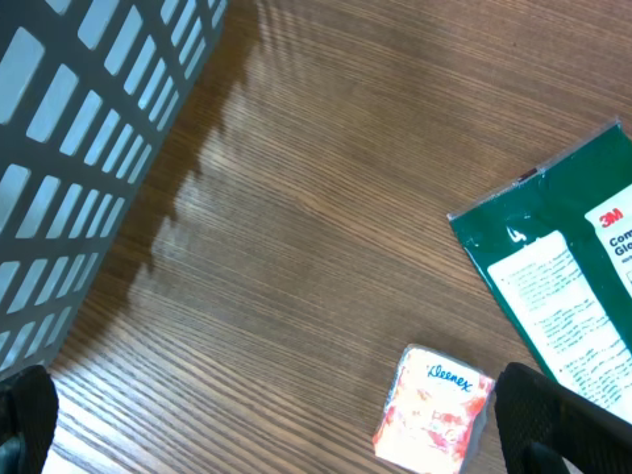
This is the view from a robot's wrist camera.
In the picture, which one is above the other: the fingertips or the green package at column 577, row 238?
the green package at column 577, row 238

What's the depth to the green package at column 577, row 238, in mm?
284

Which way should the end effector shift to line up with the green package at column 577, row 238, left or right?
right

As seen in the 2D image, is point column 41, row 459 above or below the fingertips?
below

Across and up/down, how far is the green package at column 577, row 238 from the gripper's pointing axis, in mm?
right: 200, then down: 53

